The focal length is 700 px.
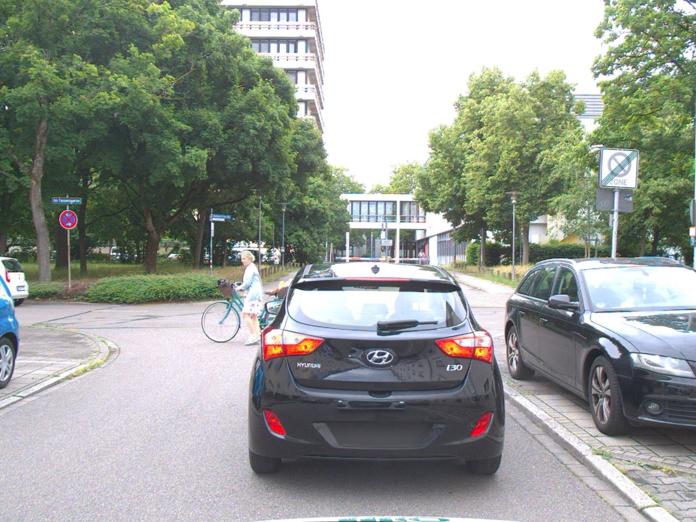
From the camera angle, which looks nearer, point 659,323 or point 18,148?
point 659,323

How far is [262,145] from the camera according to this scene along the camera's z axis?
29.5m

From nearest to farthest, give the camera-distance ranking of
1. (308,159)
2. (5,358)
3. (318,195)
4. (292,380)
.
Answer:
(292,380)
(5,358)
(308,159)
(318,195)

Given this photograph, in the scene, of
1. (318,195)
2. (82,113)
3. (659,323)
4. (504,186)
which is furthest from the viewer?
(318,195)

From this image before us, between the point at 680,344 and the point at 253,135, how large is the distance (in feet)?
79.6

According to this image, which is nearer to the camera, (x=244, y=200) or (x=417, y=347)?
(x=417, y=347)

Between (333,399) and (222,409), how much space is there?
312 centimetres

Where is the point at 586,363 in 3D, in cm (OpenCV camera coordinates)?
(217, 88, 637)

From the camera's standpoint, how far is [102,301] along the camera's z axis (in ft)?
76.9

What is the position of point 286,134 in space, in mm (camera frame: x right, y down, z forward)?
(-2717, -5281, 30845)

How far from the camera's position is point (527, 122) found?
40.9 meters

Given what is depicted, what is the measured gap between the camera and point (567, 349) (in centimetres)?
698

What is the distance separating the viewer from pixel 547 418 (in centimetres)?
656

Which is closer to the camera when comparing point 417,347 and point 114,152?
point 417,347

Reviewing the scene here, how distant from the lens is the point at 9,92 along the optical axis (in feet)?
75.7

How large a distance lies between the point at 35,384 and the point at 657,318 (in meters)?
7.20

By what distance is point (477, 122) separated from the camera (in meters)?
48.9

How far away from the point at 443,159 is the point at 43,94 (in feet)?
102

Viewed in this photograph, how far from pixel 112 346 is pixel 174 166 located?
47.7ft

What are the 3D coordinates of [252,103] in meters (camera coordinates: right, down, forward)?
(-3.86, -6.12, 28.62)

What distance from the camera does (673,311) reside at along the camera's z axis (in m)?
6.26

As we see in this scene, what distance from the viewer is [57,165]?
30701 millimetres

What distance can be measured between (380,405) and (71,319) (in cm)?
1473
